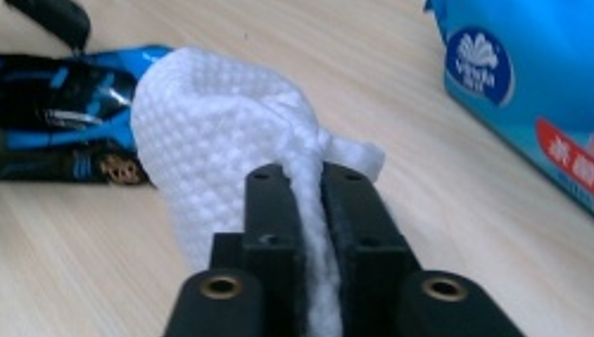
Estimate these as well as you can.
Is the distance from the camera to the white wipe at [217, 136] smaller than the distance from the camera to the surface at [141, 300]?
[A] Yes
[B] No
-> [A]
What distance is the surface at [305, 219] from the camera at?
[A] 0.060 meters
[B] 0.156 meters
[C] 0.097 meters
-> [C]
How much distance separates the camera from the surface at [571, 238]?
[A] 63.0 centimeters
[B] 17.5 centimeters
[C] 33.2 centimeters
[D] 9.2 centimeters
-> [B]
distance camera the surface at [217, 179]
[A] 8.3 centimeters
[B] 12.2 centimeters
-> [B]
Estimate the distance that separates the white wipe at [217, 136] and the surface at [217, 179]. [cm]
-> 1.0 centimeters.
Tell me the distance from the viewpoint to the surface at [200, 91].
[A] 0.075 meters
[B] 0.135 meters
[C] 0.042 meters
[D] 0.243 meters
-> [B]
